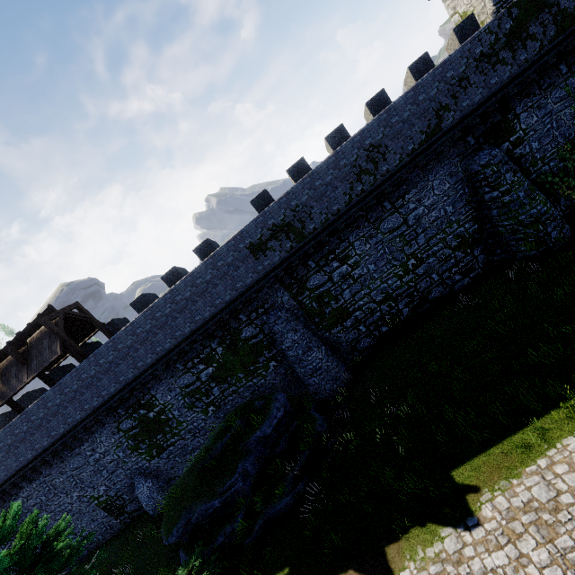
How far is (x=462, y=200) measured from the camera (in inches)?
597

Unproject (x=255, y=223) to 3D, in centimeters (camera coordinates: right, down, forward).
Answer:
(-162, -327, 1462)

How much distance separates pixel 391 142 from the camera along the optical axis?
1379 centimetres

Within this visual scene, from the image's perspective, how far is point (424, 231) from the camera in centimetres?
1555

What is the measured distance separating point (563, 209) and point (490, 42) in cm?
932

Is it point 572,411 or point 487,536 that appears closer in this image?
point 487,536

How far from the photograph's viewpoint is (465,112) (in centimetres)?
1351

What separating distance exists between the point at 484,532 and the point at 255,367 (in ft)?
40.3

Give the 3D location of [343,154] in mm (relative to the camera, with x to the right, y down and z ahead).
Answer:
(2708, -6392, 13867)

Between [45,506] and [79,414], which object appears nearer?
[79,414]

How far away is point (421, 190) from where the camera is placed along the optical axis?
49.1ft

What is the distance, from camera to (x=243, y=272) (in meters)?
15.3

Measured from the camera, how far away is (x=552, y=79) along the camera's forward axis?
45.1ft

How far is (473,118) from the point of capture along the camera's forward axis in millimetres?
13695

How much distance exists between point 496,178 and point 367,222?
629 centimetres

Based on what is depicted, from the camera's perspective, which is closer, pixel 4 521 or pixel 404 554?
pixel 404 554

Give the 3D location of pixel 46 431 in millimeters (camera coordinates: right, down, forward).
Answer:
(-14788, 8840, 17625)

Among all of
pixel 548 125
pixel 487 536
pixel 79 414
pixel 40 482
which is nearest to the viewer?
pixel 487 536

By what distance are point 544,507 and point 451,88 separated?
52.3ft

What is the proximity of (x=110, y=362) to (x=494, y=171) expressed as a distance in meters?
22.7

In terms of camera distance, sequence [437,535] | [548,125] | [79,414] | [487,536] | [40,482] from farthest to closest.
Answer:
[40,482], [79,414], [548,125], [437,535], [487,536]

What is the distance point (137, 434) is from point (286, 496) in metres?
11.6

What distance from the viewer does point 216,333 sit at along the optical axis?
16.8 metres
